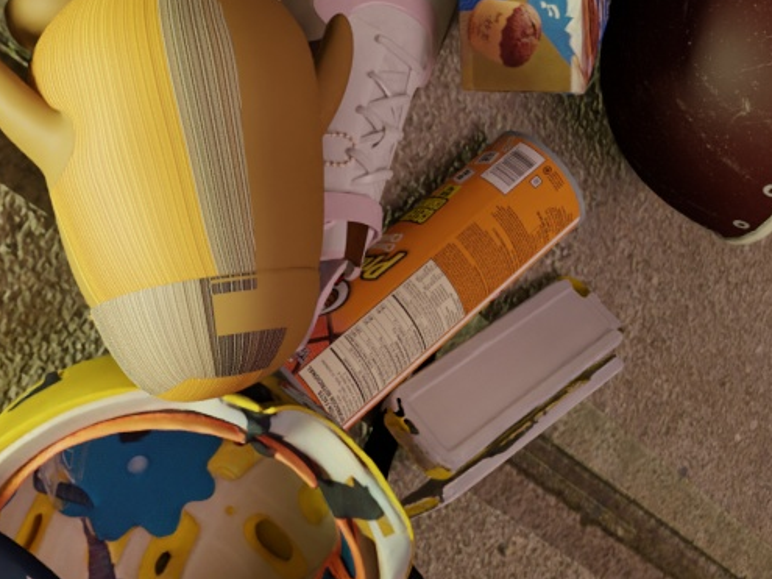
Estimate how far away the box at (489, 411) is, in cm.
91.3
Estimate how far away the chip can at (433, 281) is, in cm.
85.3
